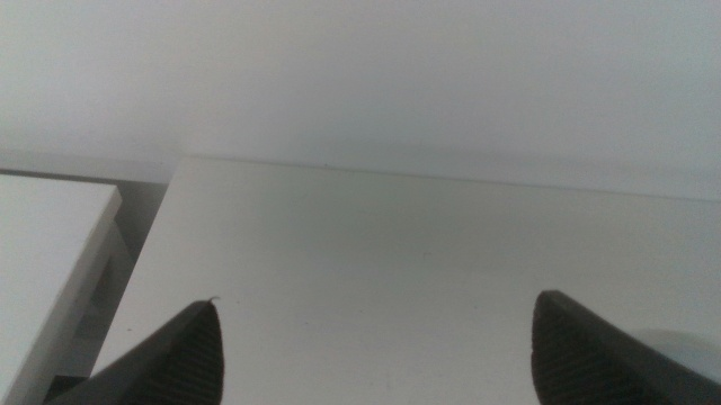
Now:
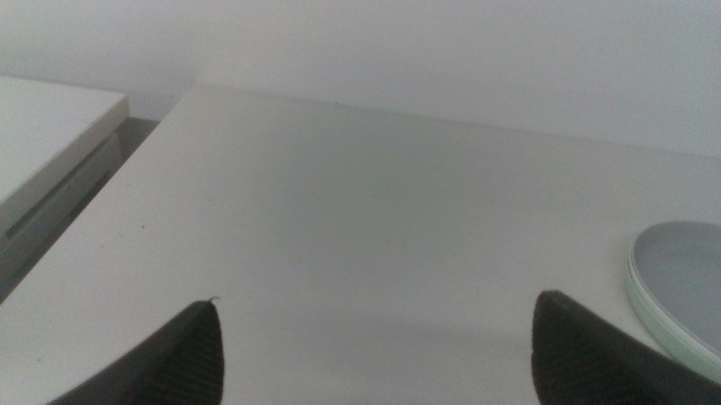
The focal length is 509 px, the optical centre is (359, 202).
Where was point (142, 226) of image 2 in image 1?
hidden
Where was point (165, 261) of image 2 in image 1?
out of view
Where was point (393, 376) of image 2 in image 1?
out of view
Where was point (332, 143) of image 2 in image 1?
[322, 226]
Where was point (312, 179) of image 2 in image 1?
[302, 286]
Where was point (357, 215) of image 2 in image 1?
[345, 335]
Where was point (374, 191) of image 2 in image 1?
[361, 298]
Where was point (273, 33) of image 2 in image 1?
[255, 110]
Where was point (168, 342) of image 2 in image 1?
on the gripper
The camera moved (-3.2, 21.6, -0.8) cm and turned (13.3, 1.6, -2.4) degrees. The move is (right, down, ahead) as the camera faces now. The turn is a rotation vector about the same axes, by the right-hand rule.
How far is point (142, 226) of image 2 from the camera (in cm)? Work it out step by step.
Same point in image 1: hidden, so can't triangulate
Depth by eye ~ 38.8 cm
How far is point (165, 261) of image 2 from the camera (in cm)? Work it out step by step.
Same point in image 1: out of view, so can't triangulate
Depth by eye ~ 36.0 cm
